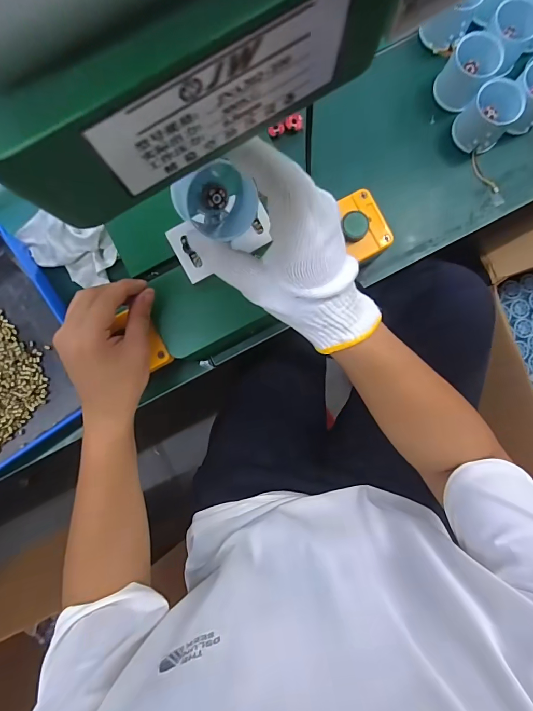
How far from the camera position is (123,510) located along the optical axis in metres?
0.374

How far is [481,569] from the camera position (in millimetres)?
278

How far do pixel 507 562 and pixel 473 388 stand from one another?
22.9 centimetres

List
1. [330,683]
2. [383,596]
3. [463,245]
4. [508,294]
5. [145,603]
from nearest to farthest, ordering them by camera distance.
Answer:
1. [330,683]
2. [383,596]
3. [145,603]
4. [463,245]
5. [508,294]

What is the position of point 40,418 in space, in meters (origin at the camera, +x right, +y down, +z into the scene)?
(-0.267, 0.074, 0.428)

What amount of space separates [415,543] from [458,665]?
0.445ft

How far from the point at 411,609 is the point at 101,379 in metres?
0.305

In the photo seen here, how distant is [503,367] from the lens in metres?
0.720

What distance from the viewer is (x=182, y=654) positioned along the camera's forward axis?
0.269 meters

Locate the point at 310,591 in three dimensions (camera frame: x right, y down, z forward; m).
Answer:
(0.038, 0.200, 0.308)

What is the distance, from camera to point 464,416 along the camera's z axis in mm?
358

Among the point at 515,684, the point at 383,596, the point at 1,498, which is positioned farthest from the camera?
the point at 1,498

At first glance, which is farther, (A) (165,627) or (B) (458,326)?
(B) (458,326)

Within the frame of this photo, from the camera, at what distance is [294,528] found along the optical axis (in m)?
0.416

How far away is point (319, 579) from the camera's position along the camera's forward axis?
0.321 metres

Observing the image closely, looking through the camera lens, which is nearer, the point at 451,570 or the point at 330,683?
the point at 330,683

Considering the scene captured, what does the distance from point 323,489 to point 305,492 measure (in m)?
0.025

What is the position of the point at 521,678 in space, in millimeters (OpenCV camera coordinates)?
(139, 175, 197)

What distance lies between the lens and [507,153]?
44.2cm

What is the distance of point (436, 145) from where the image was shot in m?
0.441

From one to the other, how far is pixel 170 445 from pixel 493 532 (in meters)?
1.048

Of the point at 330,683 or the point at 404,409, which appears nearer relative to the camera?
the point at 330,683
